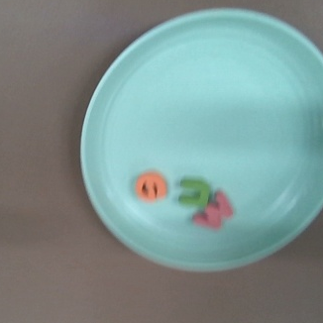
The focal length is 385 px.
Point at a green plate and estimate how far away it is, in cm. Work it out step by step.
Position in the image: (240, 100)
Edge pixels: (117, 237), (311, 42)
Size in the image = √((311 - 117)² + (237 - 42)²) = 275 px
Real size ≈ 20.0 cm
Depth = focal length · real size / size in the image = 385 · 20.0 / 275 = 28.0 cm
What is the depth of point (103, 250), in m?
0.358
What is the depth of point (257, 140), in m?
0.301
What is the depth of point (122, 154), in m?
0.309
